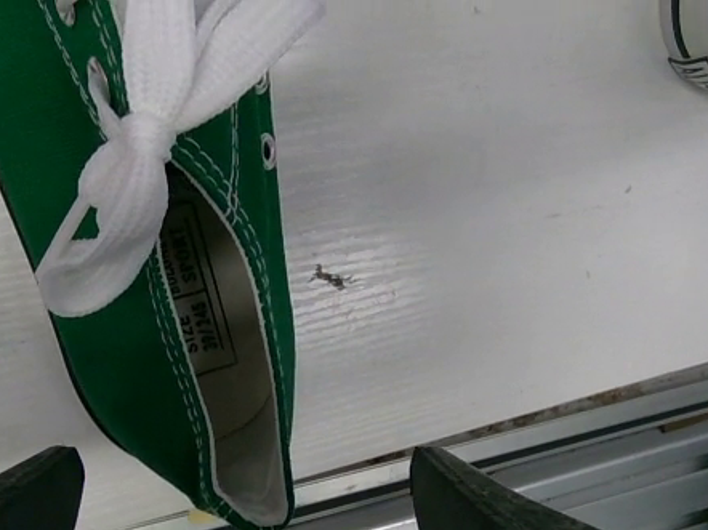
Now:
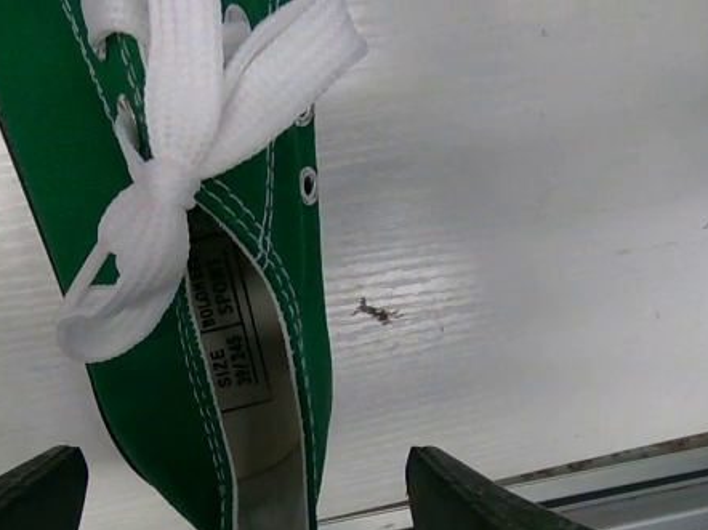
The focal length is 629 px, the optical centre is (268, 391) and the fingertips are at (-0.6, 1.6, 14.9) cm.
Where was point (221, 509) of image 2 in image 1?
[199, 460]
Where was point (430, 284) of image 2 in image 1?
[380, 250]
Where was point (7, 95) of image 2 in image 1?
out of view
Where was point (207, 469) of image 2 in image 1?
[183, 424]
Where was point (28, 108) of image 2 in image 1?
out of view
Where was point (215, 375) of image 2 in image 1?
[184, 338]
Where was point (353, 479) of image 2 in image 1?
[314, 441]
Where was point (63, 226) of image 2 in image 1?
[30, 195]
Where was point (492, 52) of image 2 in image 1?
[428, 28]
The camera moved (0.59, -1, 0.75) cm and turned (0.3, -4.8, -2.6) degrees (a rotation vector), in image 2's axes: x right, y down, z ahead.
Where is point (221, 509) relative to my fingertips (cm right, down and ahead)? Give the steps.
Match in image 1: (199, 460)
Lens distortion: small
Corrected for the turn = (199, 460) rotated by (-0.3, 4.8, 2.6) degrees = (249, 461)
Disparity in y = 461 - 509 = -48 px
Pixels from centre = 461 - 391 = 70 px
Depth = (focal length · move down - pixels from centre · move ahead) / disparity = (629 · (-1) - 70 · 0.75) / (-48) = (-629 - 52.5) / (-48) = -681.5 / (-48) = 14.2 cm
Right of the camera = (x - centre x) · depth / focal length = (221 - 268) · 14.2 / 629 = -1.1 cm
Down from the camera = (y - centre y) · depth / focal length = (509 - 391) · 14.2 / 629 = 2.7 cm
From the fingertips = (right, down, depth) - fingertips = (-1.1, 2.7, 14.2) - (-0.6, 1.6, 14.9) = (-0.5, 1.1, -0.7) cm
Between the fingers? yes
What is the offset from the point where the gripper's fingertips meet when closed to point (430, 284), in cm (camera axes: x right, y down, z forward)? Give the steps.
Match in image 1: (380, 250)
Lens distortion: small
Corrected for the turn = (380, 250) rotated by (-0.3, 4.8, 2.6) degrees = (442, 257)
Disparity in y = 257 - 284 = -27 px
Pixels from centre = 257 - 391 = -134 px
Depth = (focal length · move down - pixels from centre · move ahead) / disparity = (629 · (-1) - (-134) · 0.75) / (-27) = (-629 - (-100.5)) / (-27) = -528.5 / (-27) = 19.6 cm
Right of the camera = (x - centre x) · depth / focal length = (430 - 268) · 19.6 / 629 = 5.0 cm
Down from the camera = (y - centre y) · depth / focal length = (284 - 391) · 19.6 / 629 = -3.3 cm
From the fingertips = (right, down, depth) - fingertips = (5.0, -3.3, 19.6) - (-0.6, 1.6, 14.9) = (5.6, -4.9, 4.7) cm
Between the fingers? no
